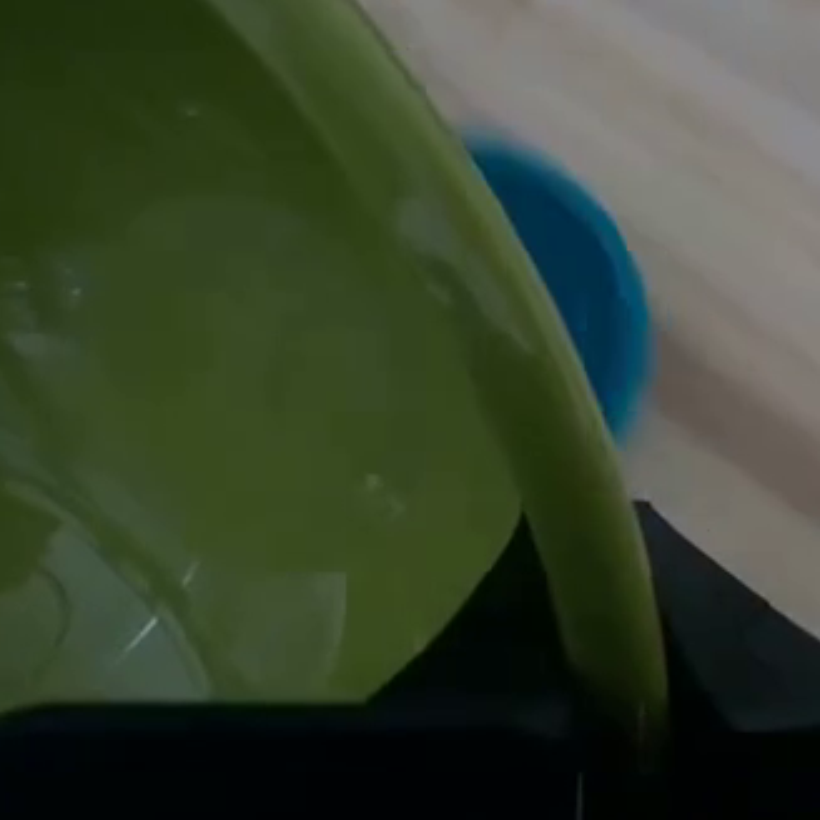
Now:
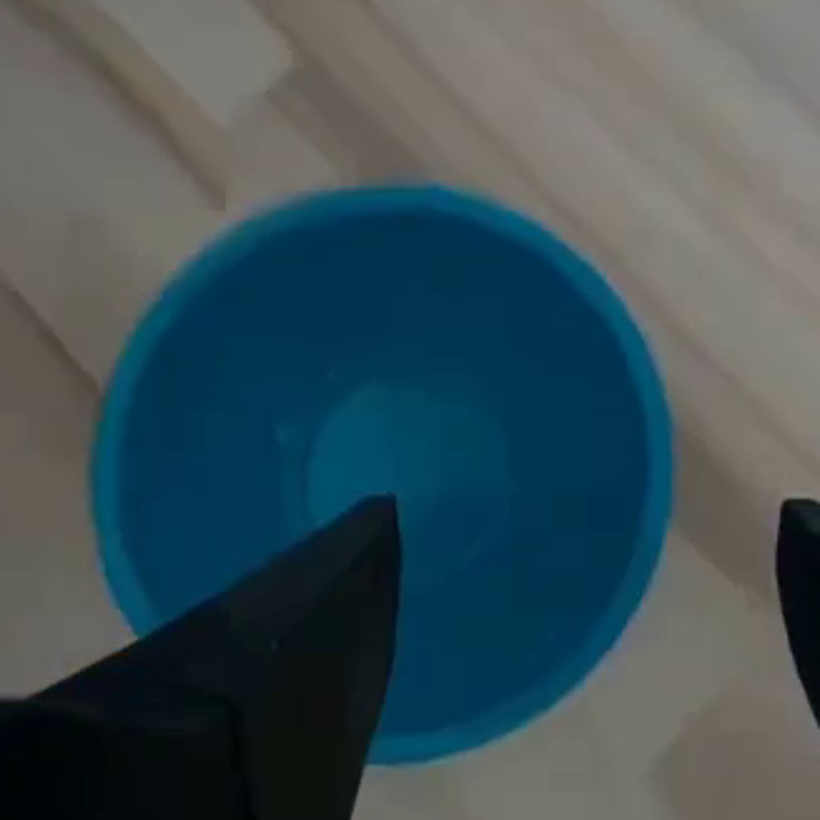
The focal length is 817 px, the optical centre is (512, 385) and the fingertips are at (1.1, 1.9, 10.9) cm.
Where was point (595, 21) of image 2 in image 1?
[584, 37]
